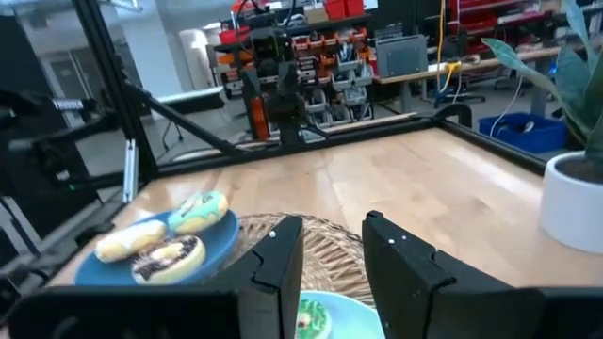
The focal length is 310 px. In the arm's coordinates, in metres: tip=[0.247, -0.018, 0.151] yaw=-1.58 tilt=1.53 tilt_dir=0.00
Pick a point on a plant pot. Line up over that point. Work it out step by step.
Plant pot: pixel (572, 196)
Going straight down, the gripper lands: below the image
Error right in the image ~ 0.218 m
Error up in the image ~ 0.153 m
Image right, in the arm's axes = (cos(yaw), sin(yaw)) = (cos(-1.58), sin(-1.58)) = (-0.009, -1.000)
Image up, in the arm's axes = (-sin(yaw), cos(yaw)) = (1.000, -0.009)
Move = error right * image right + error up * image up = 0.218 * (-0.009, -1.000) + 0.153 * (1.000, -0.009) = (0.151, -0.219) m
Goal = tip + move = (0.247, -0.018) + (0.151, -0.219) = (0.398, -0.237) m
Length of the move = sqrt(0.151**2 + (-0.219)**2) = 0.266 m
Already lined up (within 0.02 m)? 0.266 >= 0.02, so no
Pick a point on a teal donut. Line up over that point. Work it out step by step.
Teal donut: pixel (200, 212)
Going straight down, the gripper lands: below the image
Error right in the image ~ -0.167 m
Error up in the image ~ 0.243 m
Image right, in the arm's axes = (cos(yaw), sin(yaw)) = (cos(-1.58), sin(-1.58)) = (-0.009, -1.000)
Image up, in the arm's axes = (-sin(yaw), cos(yaw)) = (1.000, -0.009)
Move = error right * image right + error up * image up = -0.167 * (-0.009, -1.000) + 0.243 * (1.000, -0.009) = (0.245, 0.165) m
Goal = tip + move = (0.247, -0.018) + (0.245, 0.165) = (0.492, 0.147) m
Length of the move = sqrt(0.245**2 + 0.165**2) = 0.295 m
Already lined up (within 0.02 m)? 0.295 >= 0.02, so no
